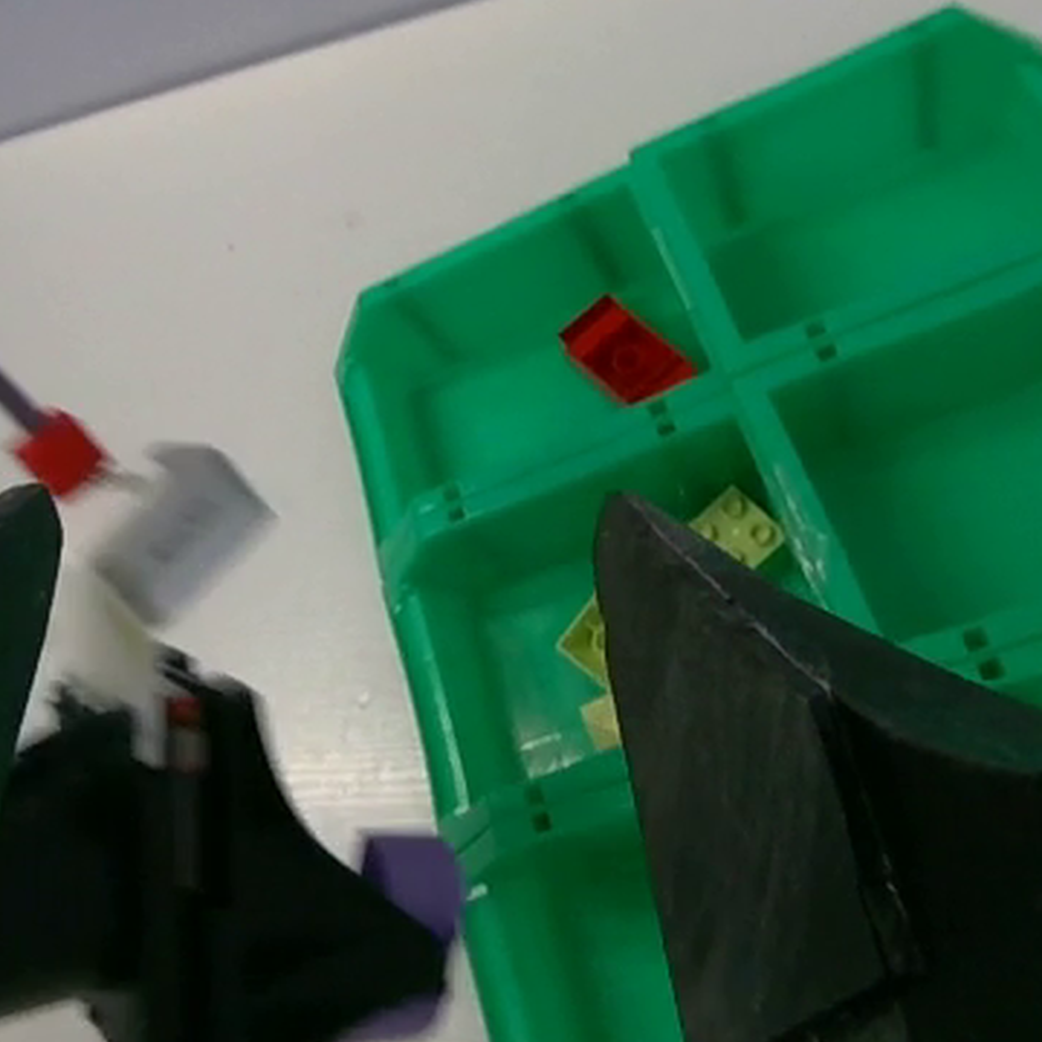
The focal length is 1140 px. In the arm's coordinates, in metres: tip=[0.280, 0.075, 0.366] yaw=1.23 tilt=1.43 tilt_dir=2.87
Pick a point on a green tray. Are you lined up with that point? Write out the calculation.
Green tray: pixel (965, 337)
Going straight down, the gripper lands at: (794, 856)
Offset right in the picture ~ 0.099 m
Offset up in the picture ~ 0.159 m
Picture right, in the arm's axes = (cos(yaw), sin(yaw)) = (cos(1.23), sin(1.23)) = (0.334, 0.942)
Picture up, in the arm's axes = (-sin(yaw), cos(yaw)) = (-0.942, 0.334)
Move = offset right * picture right + offset up * picture up = 0.099 * (0.334, 0.942) + 0.159 * (-0.942, 0.334) = (-0.117, 0.146) m
Goal = tip + move = (0.280, 0.075) + (-0.117, 0.146) = (0.163, 0.221) m
Distance to move = sqrt((-0.117)**2 + 0.146**2) = 0.187 m
Lined up (within 0.02 m)? 0.187 >= 0.02, so no
